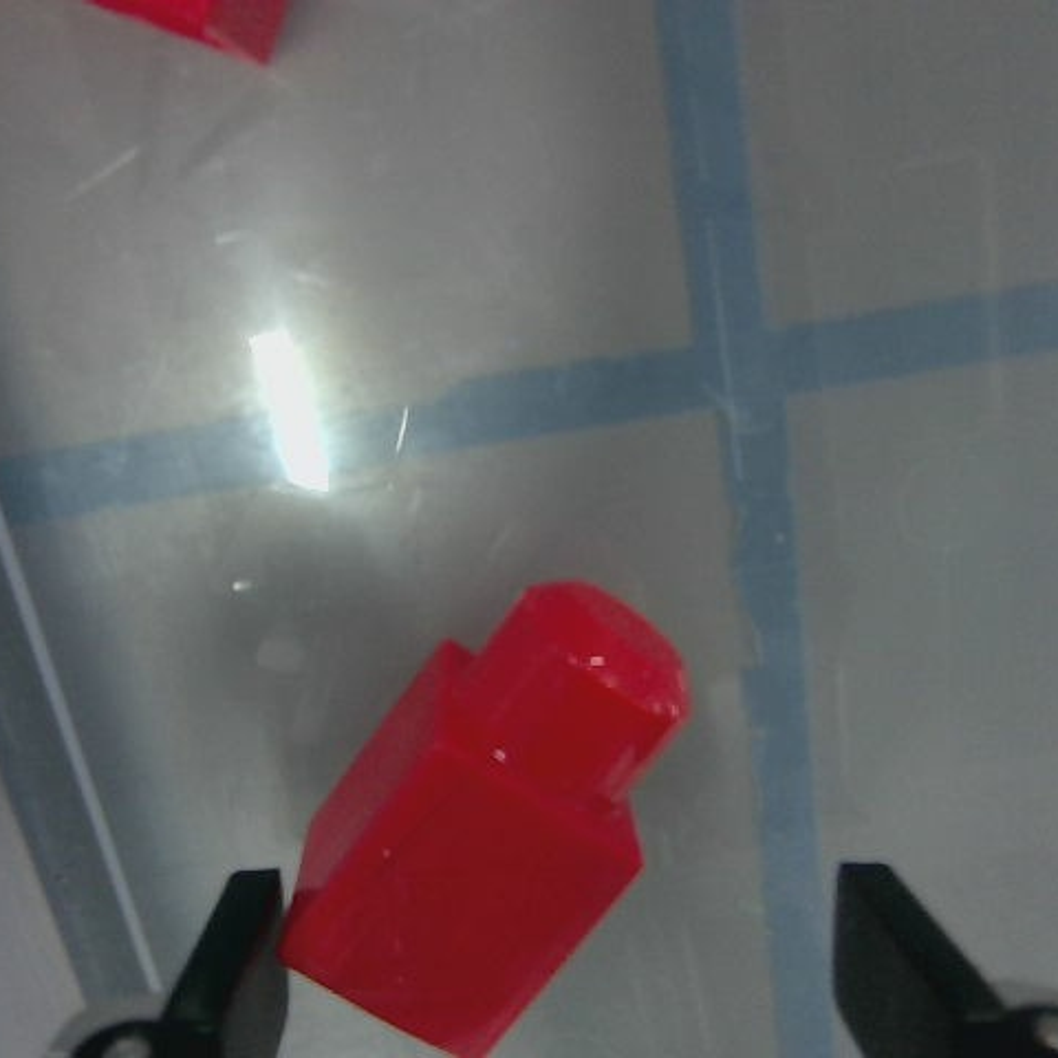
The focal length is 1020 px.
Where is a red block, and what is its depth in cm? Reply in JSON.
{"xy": [492, 860], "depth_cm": 12.5}
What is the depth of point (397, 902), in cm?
12.7
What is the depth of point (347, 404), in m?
0.14
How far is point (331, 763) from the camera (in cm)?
15.9
